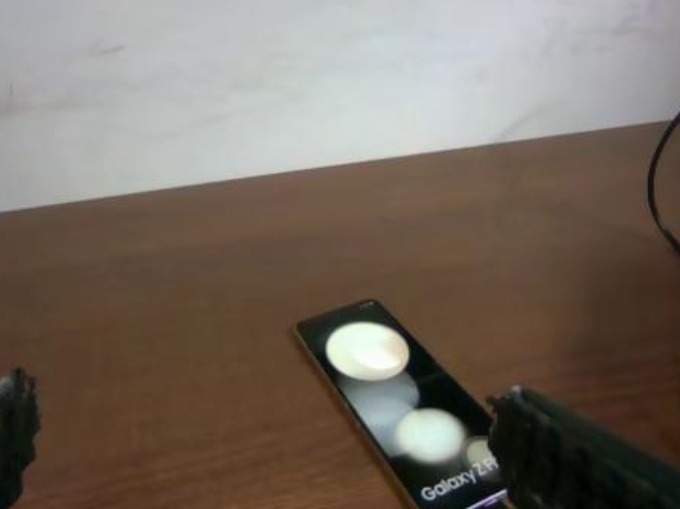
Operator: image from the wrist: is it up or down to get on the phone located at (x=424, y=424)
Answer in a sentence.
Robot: For pointing at the phone located at (x=424, y=424), the required shift in the wrist image is down.
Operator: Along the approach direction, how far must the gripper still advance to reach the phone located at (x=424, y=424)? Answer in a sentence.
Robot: Counting only the direction the gripper points, the phone located at (x=424, y=424) is ahead of the jaw tips by 0.138 m.
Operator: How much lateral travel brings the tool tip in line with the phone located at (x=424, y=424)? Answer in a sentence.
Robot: The left/right displacement of the phone located at (x=424, y=424) relative to the tool tip is 0.087 m to the right.
